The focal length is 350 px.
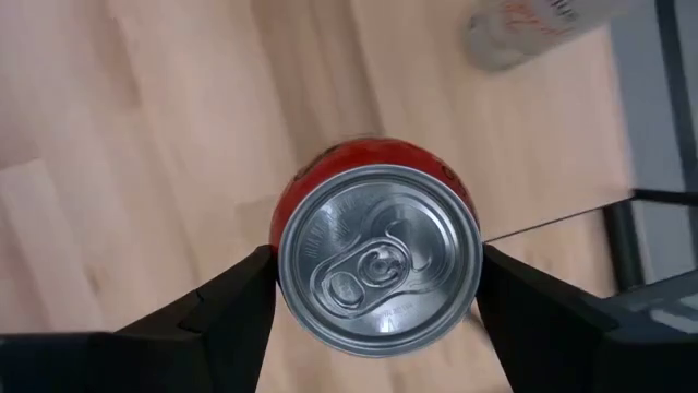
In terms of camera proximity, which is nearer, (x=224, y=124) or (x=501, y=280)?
(x=501, y=280)

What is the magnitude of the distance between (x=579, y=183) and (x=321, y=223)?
11.57 inches

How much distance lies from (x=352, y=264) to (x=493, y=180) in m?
0.23

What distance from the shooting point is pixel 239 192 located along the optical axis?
0.31m

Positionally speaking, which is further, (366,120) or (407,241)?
(366,120)

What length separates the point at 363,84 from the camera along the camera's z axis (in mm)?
315

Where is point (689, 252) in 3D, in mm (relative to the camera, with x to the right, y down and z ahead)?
(337, 53, 345)

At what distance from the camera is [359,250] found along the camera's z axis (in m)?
0.10

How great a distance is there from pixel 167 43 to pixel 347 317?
296mm

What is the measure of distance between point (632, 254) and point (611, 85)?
6.68 inches

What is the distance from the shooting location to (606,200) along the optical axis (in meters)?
0.31

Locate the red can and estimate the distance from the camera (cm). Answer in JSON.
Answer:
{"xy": [375, 253], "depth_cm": 9.6}

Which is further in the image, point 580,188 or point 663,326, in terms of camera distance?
point 580,188

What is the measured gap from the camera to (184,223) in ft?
1.02

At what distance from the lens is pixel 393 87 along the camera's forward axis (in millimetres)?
274

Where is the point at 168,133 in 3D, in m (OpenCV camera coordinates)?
(-0.153, -0.056, 0.301)

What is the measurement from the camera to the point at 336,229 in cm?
9.4

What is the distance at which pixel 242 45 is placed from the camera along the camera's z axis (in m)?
0.30
